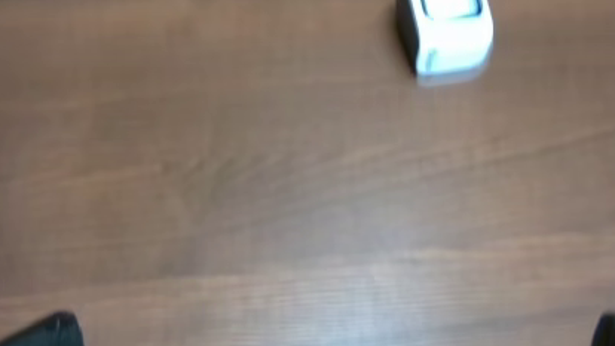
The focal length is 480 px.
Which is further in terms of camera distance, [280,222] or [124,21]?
[124,21]

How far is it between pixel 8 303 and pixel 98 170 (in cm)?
14.3

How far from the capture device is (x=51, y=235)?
46.0 cm

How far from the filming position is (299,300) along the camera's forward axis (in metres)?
0.439

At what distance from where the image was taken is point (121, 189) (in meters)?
0.485

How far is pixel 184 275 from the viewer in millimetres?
446

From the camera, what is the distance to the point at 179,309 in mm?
432

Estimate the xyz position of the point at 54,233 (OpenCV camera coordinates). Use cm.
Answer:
(-23.6, 5.7, 46.1)

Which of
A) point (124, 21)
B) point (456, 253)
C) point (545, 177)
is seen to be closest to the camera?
point (456, 253)

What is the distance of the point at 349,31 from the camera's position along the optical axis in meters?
0.598

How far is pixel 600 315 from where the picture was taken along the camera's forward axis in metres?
0.441

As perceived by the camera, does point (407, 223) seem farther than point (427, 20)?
No

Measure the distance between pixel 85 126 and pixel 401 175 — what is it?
337 millimetres

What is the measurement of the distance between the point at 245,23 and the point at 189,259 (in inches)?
12.00

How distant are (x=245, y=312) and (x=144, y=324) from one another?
0.087 metres

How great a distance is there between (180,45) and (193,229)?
0.237 meters

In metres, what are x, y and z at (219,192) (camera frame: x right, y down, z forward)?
(-0.088, 0.019, 0.487)

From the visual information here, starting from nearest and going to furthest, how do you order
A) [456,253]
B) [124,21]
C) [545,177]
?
[456,253]
[545,177]
[124,21]

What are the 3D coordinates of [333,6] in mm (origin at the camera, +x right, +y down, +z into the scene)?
(34, -214, 619)

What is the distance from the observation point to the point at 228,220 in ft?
1.554

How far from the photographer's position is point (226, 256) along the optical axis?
1.497 ft

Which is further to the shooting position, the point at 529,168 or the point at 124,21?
the point at 124,21

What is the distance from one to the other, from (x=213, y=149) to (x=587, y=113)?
0.435 m
